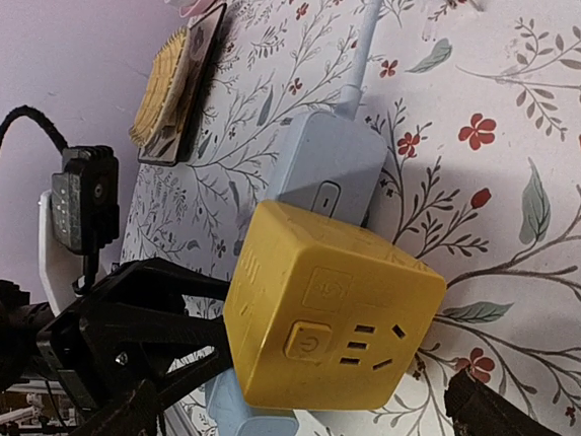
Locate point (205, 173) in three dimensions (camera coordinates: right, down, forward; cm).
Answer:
(-8.4, -4.4, 33.3)

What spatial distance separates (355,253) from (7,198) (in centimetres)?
66.5

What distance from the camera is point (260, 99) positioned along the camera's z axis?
275 millimetres

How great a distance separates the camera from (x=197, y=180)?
34.4cm

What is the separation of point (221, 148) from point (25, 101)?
0.460 meters

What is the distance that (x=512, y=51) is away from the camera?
4.60 inches

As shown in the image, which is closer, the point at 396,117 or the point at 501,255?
the point at 501,255

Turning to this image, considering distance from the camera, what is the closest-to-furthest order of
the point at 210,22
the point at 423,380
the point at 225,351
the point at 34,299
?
the point at 423,380 < the point at 225,351 < the point at 210,22 < the point at 34,299

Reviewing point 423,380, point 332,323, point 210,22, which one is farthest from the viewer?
point 210,22

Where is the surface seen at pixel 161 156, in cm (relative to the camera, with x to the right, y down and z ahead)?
(-16.2, -7.7, 41.1)

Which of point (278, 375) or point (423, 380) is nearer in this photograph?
point (278, 375)

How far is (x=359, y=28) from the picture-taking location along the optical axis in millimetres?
195

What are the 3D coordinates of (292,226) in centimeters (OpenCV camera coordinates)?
(0.1, 0.3, 10.6)

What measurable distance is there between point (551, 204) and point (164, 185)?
421 millimetres

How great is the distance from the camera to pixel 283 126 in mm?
240

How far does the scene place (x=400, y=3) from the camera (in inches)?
6.77

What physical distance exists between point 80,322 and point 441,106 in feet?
0.644

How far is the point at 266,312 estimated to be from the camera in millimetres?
102

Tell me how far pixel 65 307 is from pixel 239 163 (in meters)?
0.174

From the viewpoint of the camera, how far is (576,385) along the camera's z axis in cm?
7.9

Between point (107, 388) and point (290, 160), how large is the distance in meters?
0.144

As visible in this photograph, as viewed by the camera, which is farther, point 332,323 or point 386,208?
point 386,208

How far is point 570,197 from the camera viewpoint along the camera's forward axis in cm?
9.5
